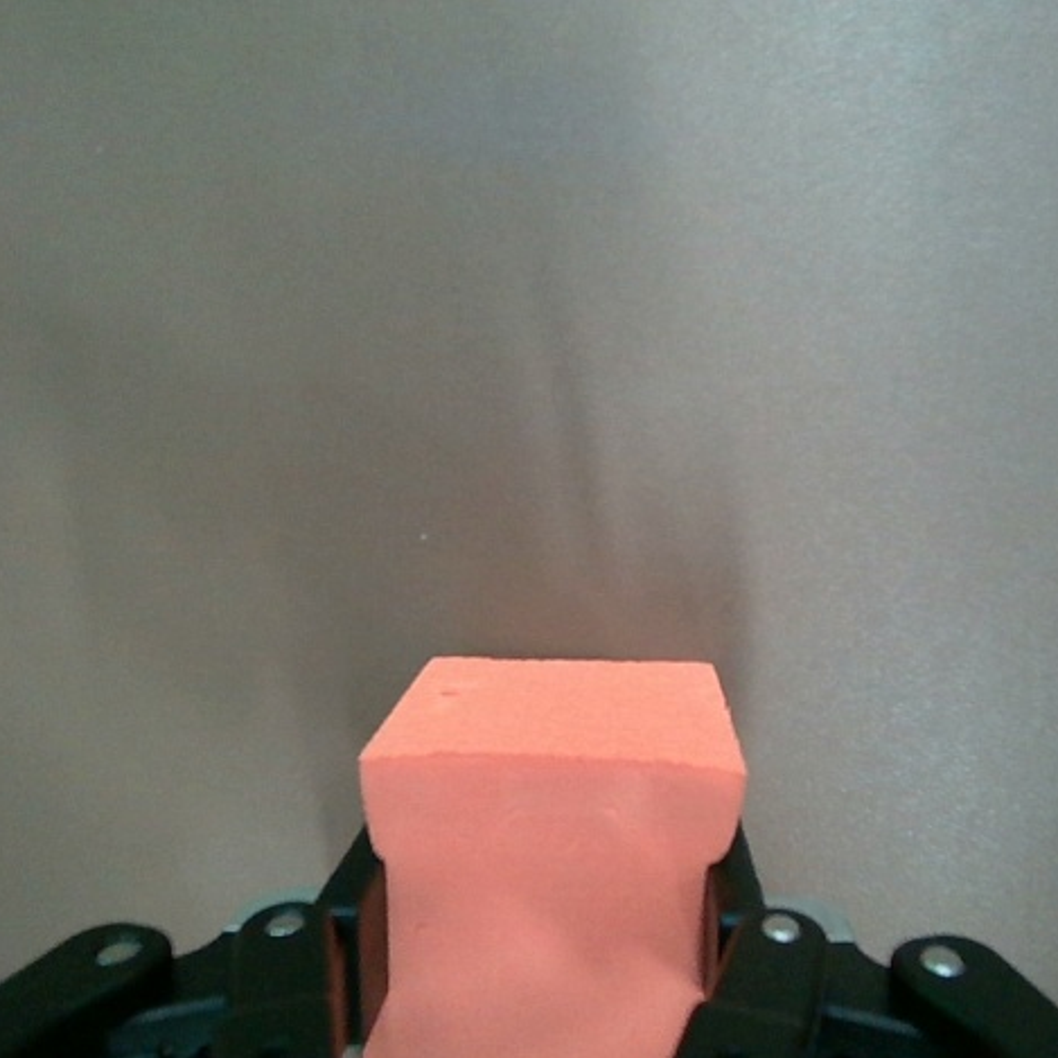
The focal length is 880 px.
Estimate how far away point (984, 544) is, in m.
0.179
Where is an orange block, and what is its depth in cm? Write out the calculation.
Position in the image: (551, 799)
Edge pixels: (386, 869), (704, 869)
Span in pixels = 704 - 386 = 318 px
Physical span ≈ 4.8 cm
Distance from the camera = focal length × physical span / span in pixels = 880 × 4.8 / 318 = 13.3 cm
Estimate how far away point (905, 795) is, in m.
0.185
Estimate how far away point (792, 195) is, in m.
0.177
